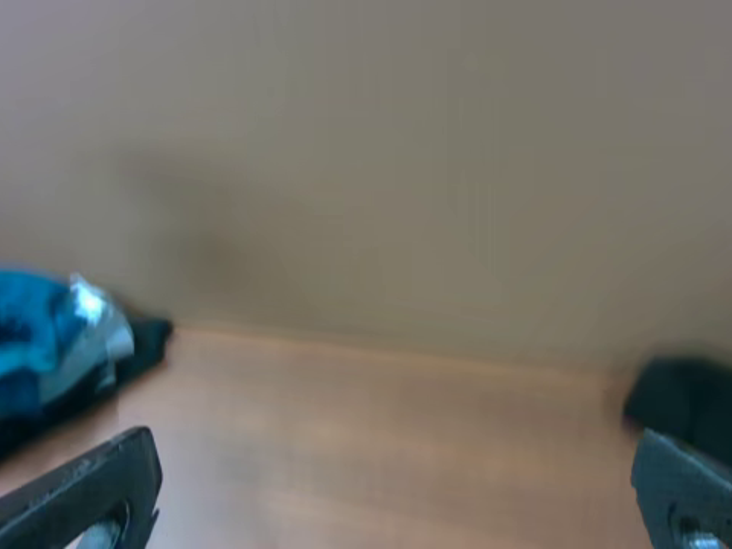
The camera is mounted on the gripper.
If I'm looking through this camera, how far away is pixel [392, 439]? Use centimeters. 51.3 cm.
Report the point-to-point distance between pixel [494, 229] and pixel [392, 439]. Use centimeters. 24.6 cm.
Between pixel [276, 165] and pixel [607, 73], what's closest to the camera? Pixel [607, 73].
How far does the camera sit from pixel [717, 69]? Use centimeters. 37.9 cm.
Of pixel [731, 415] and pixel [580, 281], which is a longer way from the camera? Pixel [580, 281].
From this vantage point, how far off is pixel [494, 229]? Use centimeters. 52.0 cm.
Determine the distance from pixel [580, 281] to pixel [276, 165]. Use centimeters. 35.9 cm.
